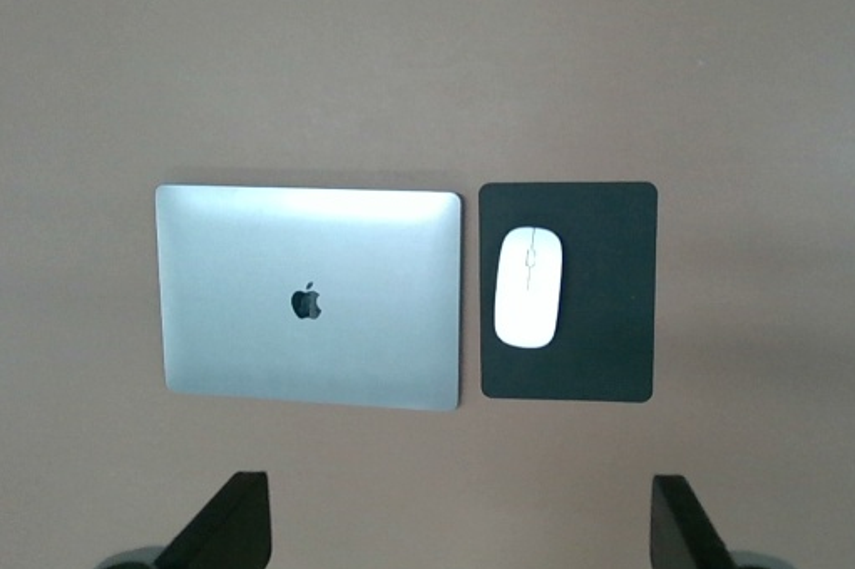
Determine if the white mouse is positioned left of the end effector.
no
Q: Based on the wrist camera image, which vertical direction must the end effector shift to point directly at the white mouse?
up
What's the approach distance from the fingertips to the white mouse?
approx. 440mm
